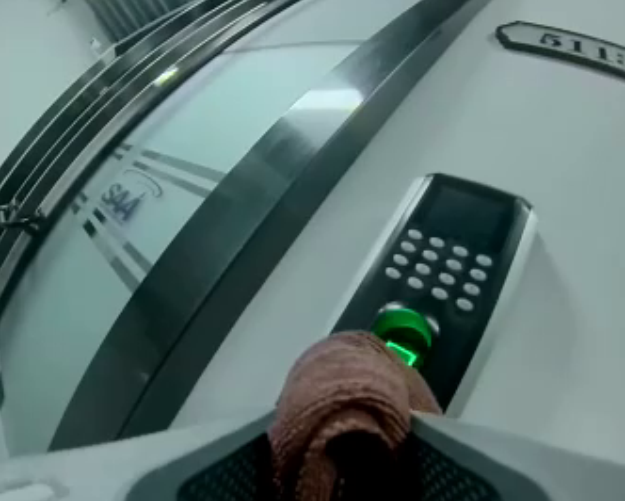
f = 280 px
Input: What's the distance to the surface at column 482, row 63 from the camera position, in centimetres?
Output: 28.6
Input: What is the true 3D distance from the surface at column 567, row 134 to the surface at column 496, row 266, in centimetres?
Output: 19.2
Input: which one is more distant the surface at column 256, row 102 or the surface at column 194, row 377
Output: surface at column 256, row 102
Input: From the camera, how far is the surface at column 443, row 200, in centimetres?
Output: 16.1
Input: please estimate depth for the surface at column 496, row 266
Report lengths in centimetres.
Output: 12.8
